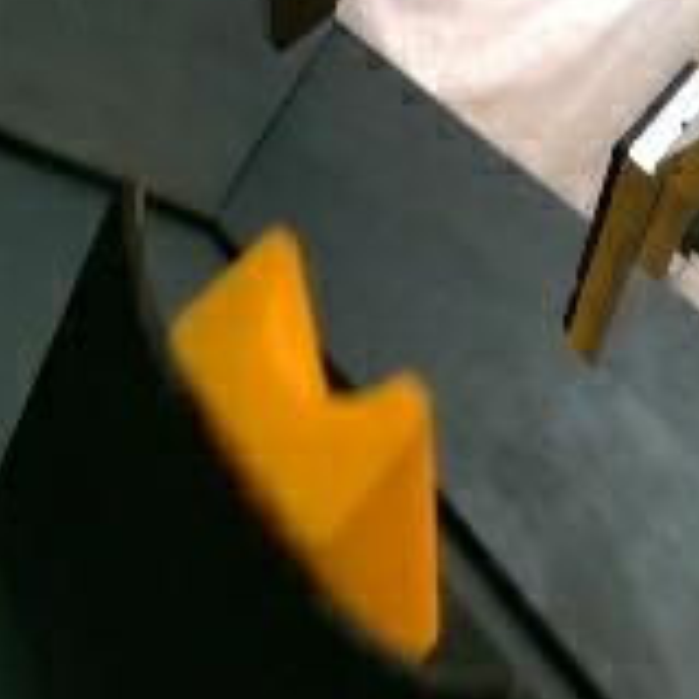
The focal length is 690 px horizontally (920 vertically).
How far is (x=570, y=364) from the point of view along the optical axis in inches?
15.44

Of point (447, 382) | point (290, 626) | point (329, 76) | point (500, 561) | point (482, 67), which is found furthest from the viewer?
point (482, 67)

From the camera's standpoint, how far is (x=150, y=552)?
0.142m

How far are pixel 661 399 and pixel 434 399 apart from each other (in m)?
0.129

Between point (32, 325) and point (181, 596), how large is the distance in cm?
14.9

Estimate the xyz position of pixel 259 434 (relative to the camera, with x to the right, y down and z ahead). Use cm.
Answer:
(-1.6, 1.1, 12.5)

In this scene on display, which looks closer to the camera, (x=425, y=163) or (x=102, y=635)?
(x=102, y=635)

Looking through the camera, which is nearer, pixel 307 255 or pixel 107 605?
pixel 107 605

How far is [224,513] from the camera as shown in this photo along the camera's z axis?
13.1 cm

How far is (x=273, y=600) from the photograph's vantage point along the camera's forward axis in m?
0.124

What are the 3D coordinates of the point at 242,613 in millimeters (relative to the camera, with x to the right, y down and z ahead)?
(-19, 36, 127)

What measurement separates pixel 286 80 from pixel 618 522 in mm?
350

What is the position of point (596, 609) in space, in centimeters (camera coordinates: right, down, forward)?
(11.5, 9.1, 31.9)

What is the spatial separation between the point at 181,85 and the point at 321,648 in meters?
0.380

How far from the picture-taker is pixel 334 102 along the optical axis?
1.734 feet

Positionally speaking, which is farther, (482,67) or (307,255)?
(482,67)

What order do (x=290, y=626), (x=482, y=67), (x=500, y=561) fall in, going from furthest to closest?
(x=482, y=67)
(x=500, y=561)
(x=290, y=626)

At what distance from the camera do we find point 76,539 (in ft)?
0.511

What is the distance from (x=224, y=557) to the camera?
131mm

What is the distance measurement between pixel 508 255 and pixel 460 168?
0.074 m

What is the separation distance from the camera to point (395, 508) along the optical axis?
0.129 m

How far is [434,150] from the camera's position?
496 millimetres

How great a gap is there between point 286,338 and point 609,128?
18.91 inches
